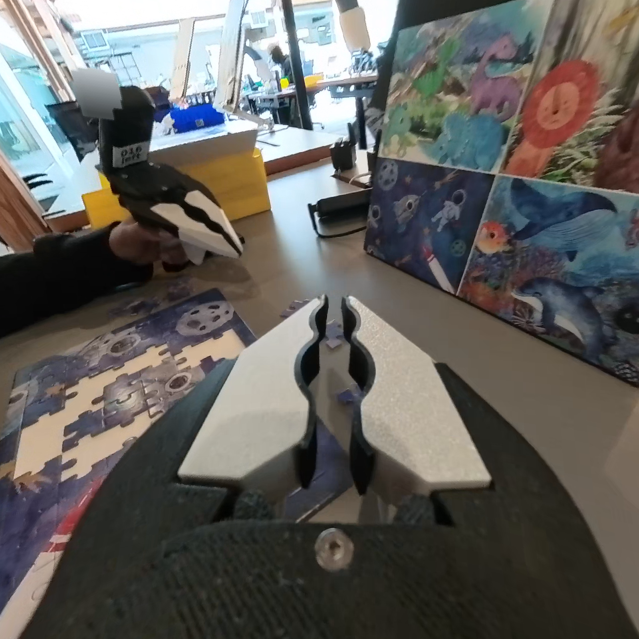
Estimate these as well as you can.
Question: Estimate depth: the yellow box at [243, 185]. Answer in a sentence.
Answer: Looking through the camera, the yellow box at [243, 185] is about 56.7 cm away.

Question: Farther one, pixel [524, 341] or the black adapter at [343, 201]? Answer in a sentence.
Answer: Of pixel [524, 341] and the black adapter at [343, 201], the more remote from the camera is the black adapter at [343, 201].

Question: How far back from the lens is pixel [339, 461]? Answer in a sentence.
Answer: Looking through the camera, pixel [339, 461] is about 20.3 cm away.

Question: What is the distance between the camera and pixel [560, 143]? Answer in a sentence.
Answer: From the viewpoint of this photo, pixel [560, 143] is 21.8 cm away.

Question: Range to pixel [157, 340]? Answer in a sentence.
Answer: The camera sees pixel [157, 340] at a depth of 34.4 cm.

Question: depth from camera for pixel [277, 399]
Answer in a sentence.
Answer: The estimated depth of pixel [277, 399] from the camera is 8.2 cm.

Question: Work out how far pixel [228, 379] is from the camera's viewpoint. Answer in a sentence.
Answer: In this image, the depth of pixel [228, 379] is roughly 8.9 cm.

Question: Where along the depth axis is pixel [104, 41], counting from the camera? Answer in a sentence.
Answer: Pixel [104, 41] lies at roughly 529.5 cm from the camera.

